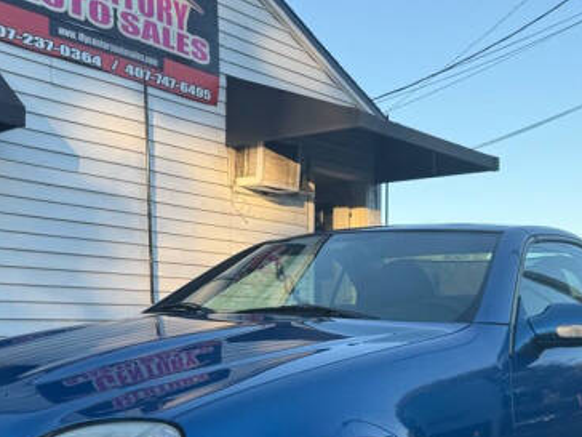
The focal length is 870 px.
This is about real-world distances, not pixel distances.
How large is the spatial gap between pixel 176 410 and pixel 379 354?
74 centimetres

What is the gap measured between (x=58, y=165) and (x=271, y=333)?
4.32m

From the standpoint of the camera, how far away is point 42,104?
6.64m

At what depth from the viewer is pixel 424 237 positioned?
357 centimetres

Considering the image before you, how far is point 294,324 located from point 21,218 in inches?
154

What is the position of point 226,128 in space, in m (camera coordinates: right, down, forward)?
(-0.63, -0.85, 8.40)

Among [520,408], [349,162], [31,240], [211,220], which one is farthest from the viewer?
[349,162]

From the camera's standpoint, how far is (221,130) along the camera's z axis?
8.33 meters

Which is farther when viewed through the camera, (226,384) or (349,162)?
(349,162)

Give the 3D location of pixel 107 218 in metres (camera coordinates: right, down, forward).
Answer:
(-1.51, 0.00, 7.09)

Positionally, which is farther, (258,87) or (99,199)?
(258,87)

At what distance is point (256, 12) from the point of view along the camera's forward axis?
8.96 meters

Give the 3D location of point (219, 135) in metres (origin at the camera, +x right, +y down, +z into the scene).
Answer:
(-0.68, -0.78, 8.31)

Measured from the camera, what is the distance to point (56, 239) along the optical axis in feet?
21.7

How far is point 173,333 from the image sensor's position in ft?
9.34

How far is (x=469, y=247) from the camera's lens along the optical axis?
3.41 metres

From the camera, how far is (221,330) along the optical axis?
2906 mm

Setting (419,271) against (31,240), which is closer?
(419,271)

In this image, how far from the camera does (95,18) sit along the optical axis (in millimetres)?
7128

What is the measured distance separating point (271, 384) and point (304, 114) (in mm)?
6139

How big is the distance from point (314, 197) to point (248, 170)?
1.52 metres

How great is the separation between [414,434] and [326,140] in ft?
22.4

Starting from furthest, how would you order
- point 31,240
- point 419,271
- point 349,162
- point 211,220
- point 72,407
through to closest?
1. point 349,162
2. point 211,220
3. point 31,240
4. point 419,271
5. point 72,407
